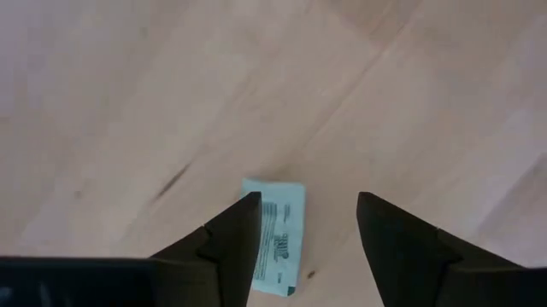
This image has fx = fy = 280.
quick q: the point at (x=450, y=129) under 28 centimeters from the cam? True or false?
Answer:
True.
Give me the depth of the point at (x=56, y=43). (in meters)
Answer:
0.149 meters.
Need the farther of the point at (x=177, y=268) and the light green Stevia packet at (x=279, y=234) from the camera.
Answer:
The light green Stevia packet at (x=279, y=234).
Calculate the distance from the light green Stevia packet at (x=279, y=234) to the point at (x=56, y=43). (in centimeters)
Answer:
15.9 centimeters.
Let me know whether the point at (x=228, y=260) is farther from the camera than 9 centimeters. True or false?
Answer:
False.
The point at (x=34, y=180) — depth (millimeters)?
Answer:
151 millimeters.
